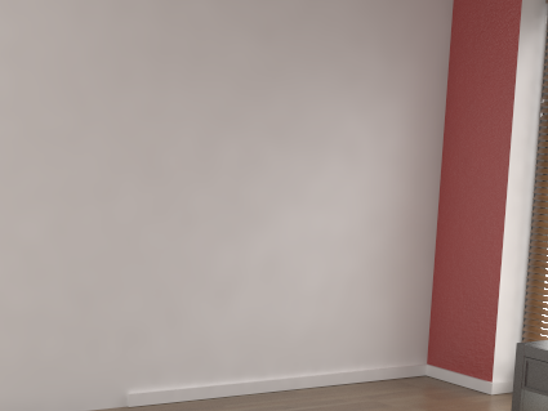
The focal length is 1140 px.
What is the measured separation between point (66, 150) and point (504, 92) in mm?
2339

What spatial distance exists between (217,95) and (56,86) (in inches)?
32.5

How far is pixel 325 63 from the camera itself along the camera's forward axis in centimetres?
579

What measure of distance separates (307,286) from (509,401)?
3.94 feet

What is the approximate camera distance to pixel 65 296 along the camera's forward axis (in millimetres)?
5053

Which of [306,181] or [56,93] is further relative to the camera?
[306,181]

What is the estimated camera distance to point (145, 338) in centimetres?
531

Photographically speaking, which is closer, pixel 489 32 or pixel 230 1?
pixel 230 1

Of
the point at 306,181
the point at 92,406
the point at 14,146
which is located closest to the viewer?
the point at 14,146

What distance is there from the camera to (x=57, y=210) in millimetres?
4998

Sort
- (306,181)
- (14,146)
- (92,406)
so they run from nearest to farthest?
(14,146)
(92,406)
(306,181)

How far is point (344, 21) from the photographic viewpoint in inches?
230

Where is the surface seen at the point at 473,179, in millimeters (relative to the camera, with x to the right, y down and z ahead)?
(1073, -138, 6124)

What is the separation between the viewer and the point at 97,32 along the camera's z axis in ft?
16.5

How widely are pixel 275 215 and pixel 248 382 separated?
84 centimetres

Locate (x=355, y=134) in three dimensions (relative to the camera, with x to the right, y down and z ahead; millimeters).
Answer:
(423, -368, 5947)

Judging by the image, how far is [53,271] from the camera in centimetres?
501

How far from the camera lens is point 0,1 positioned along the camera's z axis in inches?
188

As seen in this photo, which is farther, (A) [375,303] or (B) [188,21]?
(A) [375,303]

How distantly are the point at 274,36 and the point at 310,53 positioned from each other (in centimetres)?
23

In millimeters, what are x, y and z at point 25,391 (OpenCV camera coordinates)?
(-1083, 809, 4980)

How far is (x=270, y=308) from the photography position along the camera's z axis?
572 cm

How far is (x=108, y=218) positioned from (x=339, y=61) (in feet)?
4.94
